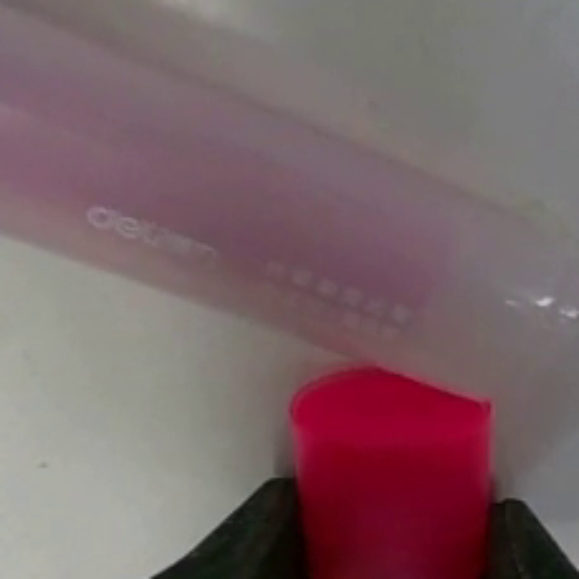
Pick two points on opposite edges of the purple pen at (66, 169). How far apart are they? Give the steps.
Physical size ≈ 2.1 cm
Edges: (36, 243), (113, 56)
Size in pixels = sqrt((113 - 36)^2 + (243 - 56)^2) = 202 px
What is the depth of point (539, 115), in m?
0.112
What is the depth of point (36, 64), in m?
0.098
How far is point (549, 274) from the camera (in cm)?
12.6
